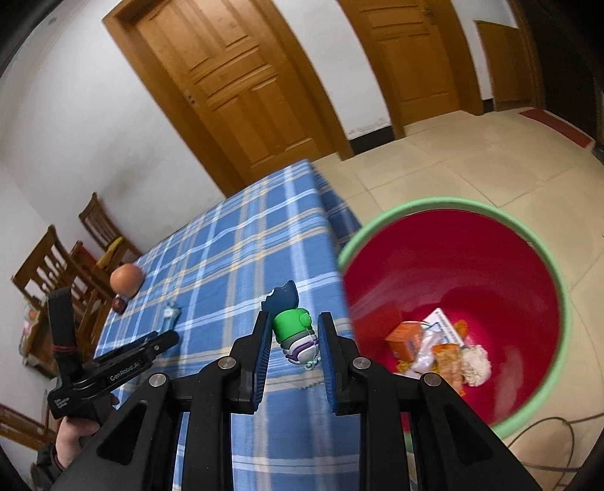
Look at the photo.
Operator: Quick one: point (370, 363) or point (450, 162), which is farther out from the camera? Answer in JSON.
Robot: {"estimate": "point (450, 162)"}
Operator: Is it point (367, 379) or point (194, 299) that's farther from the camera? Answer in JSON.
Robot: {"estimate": "point (194, 299)"}
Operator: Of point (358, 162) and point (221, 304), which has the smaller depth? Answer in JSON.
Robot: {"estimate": "point (221, 304)"}
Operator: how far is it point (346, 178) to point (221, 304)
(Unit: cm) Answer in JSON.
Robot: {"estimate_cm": 130.8}
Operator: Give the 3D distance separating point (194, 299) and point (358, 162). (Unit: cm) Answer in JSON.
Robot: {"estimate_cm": 145.5}
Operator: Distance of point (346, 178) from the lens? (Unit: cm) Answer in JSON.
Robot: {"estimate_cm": 136.9}
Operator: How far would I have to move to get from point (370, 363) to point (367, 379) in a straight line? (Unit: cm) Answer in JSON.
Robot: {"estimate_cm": 0.9}
